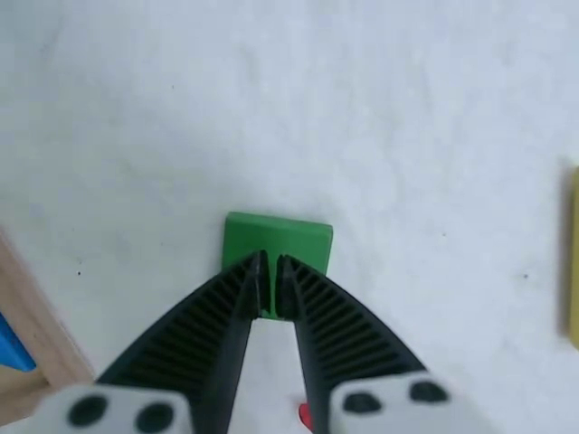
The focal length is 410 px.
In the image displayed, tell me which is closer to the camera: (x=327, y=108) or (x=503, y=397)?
(x=327, y=108)

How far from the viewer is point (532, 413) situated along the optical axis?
0.16m

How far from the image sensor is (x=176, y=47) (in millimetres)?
126

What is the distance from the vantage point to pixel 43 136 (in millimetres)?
135

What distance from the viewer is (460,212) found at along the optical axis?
138mm

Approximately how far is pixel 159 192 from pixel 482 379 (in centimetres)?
13.7

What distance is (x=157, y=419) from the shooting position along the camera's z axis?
0.07 m

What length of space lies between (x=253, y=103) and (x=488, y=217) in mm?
87

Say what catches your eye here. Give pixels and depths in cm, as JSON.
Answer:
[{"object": "light wooden tray", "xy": [45, 335], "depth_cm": 14.7}, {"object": "white table", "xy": [380, 108], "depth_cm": 12.9}]

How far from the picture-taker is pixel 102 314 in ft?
0.50

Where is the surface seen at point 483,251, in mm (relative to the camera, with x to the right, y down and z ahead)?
(64, 12, 142)

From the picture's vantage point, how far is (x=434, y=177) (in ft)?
0.44

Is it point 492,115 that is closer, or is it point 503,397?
point 492,115

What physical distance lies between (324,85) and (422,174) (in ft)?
0.14

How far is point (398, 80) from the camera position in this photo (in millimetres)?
127

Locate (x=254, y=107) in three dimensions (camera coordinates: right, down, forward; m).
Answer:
(-0.014, -0.035, 0.130)

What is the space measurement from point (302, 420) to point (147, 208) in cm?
10.1
